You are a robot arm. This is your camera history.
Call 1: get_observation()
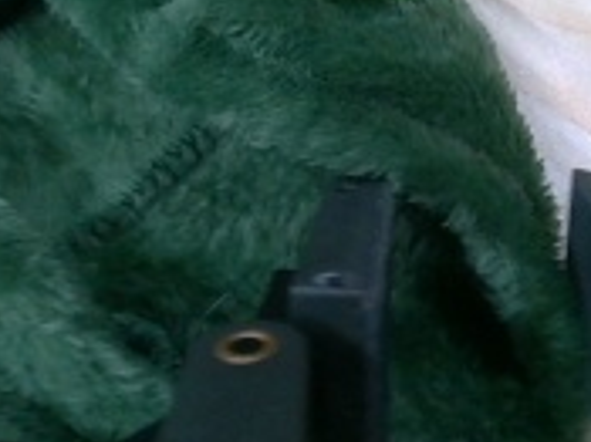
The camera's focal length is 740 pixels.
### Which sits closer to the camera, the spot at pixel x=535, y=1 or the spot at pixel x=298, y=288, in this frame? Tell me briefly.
The spot at pixel x=298, y=288, it seems.

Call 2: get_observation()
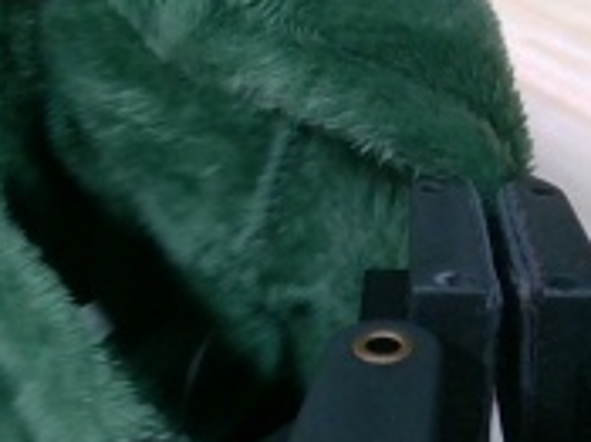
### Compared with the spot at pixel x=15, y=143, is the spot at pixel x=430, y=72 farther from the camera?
No.

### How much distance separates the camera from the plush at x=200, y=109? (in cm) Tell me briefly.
11.8 cm or so.

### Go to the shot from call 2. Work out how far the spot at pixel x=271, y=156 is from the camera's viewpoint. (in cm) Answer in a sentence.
It's about 10.9 cm away.

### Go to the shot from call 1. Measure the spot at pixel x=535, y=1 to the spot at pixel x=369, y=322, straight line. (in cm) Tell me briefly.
Straight line: 9.5 cm.

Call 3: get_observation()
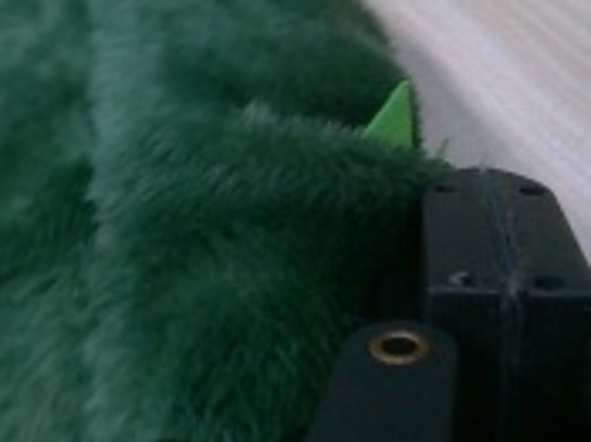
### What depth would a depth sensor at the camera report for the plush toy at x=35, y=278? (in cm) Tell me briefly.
Roughly 10.2 cm from the viewpoint.

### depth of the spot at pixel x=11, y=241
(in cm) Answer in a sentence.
Its depth is about 10.7 cm.

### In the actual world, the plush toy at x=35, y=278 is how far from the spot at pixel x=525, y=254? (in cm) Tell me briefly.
Straight line: 6.3 cm.

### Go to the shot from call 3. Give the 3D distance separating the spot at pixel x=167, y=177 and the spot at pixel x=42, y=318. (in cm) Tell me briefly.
Estimated: 2.3 cm.

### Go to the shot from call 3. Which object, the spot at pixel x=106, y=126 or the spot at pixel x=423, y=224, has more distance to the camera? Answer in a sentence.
It would be the spot at pixel x=106, y=126.

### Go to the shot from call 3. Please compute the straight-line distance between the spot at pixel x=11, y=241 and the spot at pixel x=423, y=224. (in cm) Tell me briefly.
Just about 5.7 cm.

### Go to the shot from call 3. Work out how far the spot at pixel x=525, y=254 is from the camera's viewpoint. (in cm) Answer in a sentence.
The depth is 8.0 cm.

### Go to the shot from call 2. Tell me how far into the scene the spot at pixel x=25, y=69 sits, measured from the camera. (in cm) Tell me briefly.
15.4 cm.

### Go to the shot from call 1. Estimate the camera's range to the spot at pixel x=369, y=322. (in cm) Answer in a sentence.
I'd estimate 7.0 cm.

